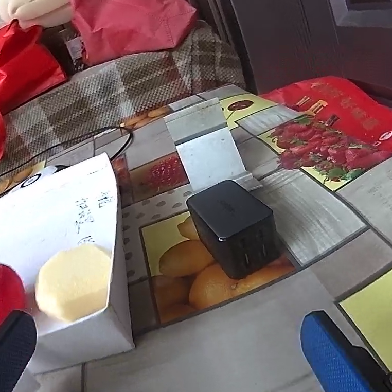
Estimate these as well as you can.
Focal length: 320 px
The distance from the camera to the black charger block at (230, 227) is 7.4 inches.
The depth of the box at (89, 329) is 6.0 inches.
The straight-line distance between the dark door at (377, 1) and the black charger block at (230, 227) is 20.3 inches.
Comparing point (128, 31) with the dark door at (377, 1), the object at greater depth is point (128, 31).
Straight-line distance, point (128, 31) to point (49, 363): 23.8 inches.
